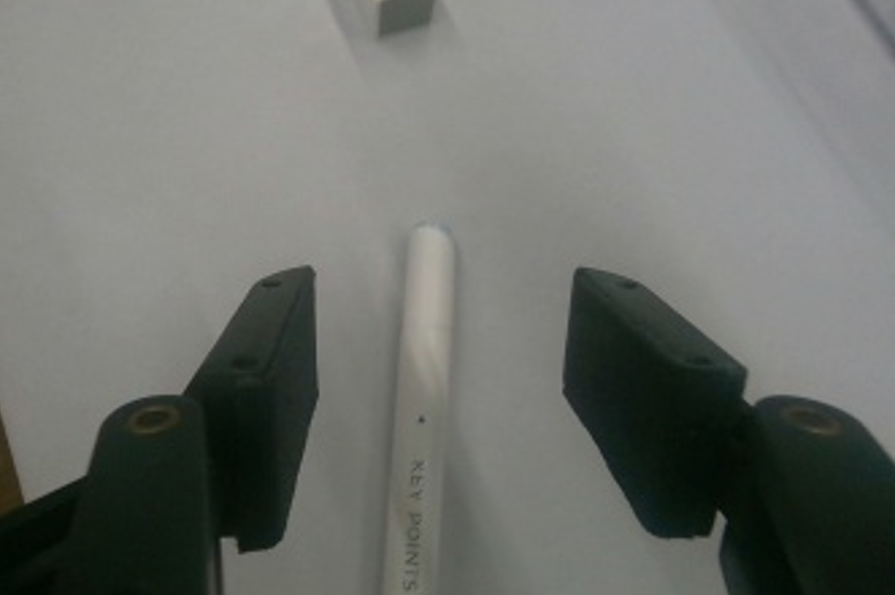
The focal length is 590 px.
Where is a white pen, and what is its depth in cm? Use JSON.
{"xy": [428, 304], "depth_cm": 14.9}
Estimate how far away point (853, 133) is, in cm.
18.0
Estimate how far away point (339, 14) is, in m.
0.182
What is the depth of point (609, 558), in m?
0.145
